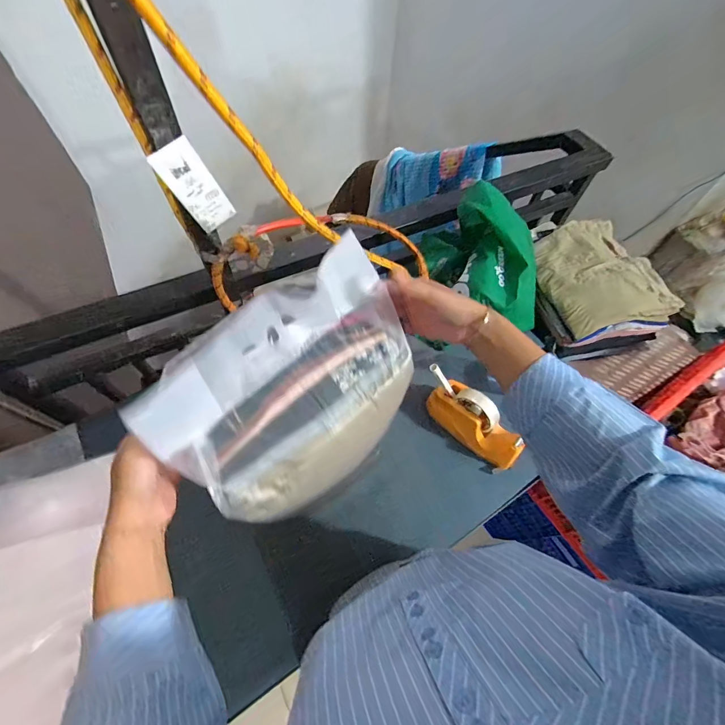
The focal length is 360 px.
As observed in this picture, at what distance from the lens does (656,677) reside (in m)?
0.177

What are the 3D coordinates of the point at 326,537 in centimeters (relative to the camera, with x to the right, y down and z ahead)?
(-6.3, 30.9, 63.1)

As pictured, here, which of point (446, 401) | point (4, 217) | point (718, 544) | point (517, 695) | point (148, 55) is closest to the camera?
point (517, 695)

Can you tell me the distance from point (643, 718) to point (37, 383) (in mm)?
1008

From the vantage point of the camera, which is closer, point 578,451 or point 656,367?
point 578,451

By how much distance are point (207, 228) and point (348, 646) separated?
0.556 meters

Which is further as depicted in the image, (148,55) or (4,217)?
(4,217)

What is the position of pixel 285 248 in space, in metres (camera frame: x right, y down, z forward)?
(-0.164, -0.244, 0.766)

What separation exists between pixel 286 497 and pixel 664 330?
0.972m

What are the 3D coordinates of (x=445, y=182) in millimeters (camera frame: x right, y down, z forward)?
(375, -814, 1616)

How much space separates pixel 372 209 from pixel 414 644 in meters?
2.168

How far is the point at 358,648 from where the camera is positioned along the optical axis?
0.908ft

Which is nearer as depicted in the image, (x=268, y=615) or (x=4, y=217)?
(x=268, y=615)

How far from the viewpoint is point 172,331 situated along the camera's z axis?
79.5cm

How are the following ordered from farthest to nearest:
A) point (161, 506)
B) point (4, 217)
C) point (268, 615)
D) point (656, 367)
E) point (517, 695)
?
point (4, 217)
point (656, 367)
point (268, 615)
point (161, 506)
point (517, 695)

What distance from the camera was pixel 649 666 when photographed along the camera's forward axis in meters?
0.182

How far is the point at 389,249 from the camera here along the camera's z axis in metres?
0.807

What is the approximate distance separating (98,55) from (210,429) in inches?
16.35

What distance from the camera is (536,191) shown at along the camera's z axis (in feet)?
4.090

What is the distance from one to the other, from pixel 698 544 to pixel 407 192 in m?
1.916

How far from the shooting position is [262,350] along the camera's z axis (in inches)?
14.70

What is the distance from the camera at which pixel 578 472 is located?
1.184 ft

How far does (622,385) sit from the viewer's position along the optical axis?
918 mm
